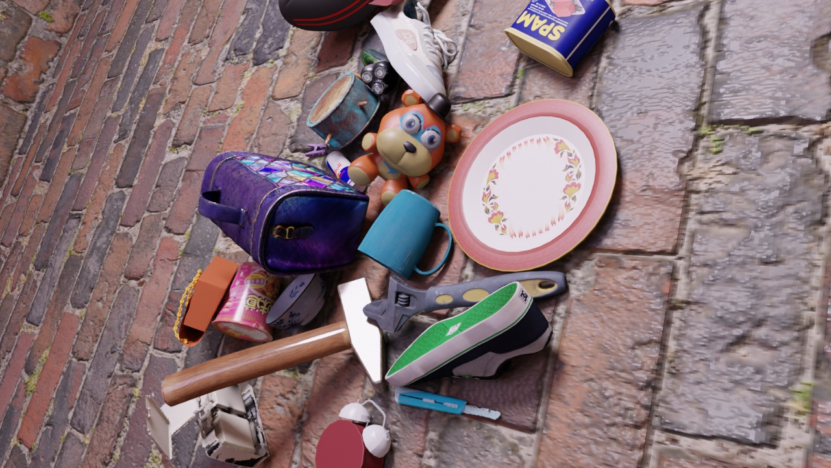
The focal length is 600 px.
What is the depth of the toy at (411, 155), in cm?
84.8
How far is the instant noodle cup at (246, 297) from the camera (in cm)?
96.2
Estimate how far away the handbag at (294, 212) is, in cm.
86.9
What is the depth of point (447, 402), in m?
0.708
